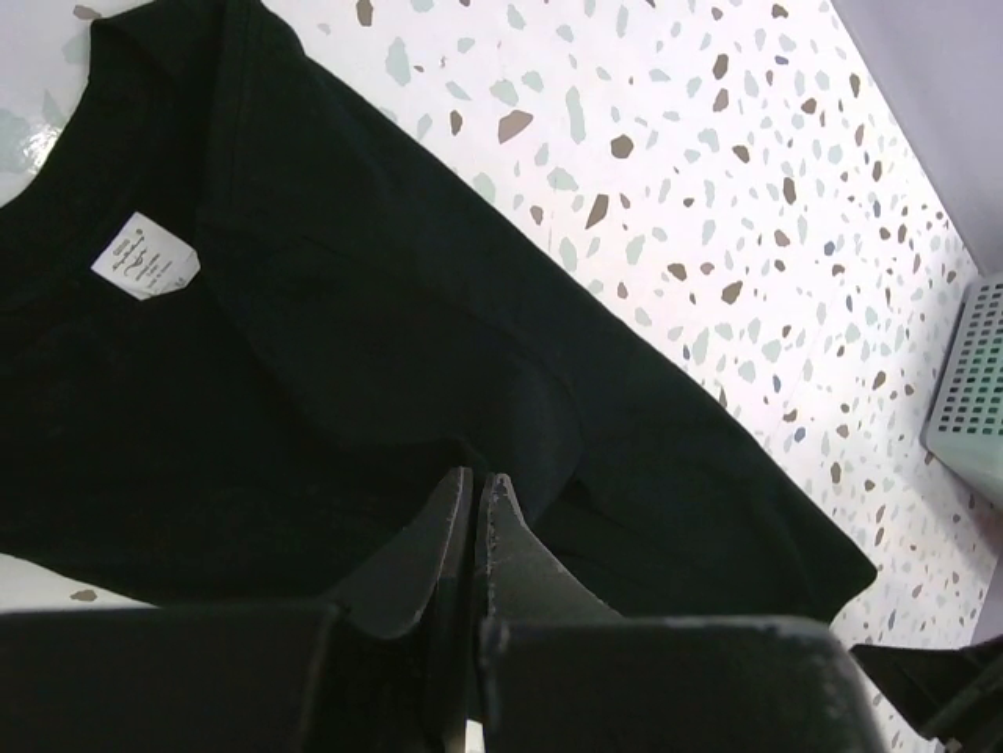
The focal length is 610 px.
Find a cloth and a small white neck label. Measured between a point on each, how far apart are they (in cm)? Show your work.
Cloth: pixel (224, 438), depth ≈ 26.9 cm
Small white neck label: pixel (148, 262), depth ≈ 24.7 cm
Gap in the image plane ≈ 7.7 cm
Depth gap = 26.9 - 24.7 = 2.2 cm
Distance = sqrt(gap in the image plane^2 + depth gap^2) = sqrt(7.7^2 + 2.2^2) = 8.0 cm
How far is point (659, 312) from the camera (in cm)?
40.9
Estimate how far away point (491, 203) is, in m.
0.34
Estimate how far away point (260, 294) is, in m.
0.27
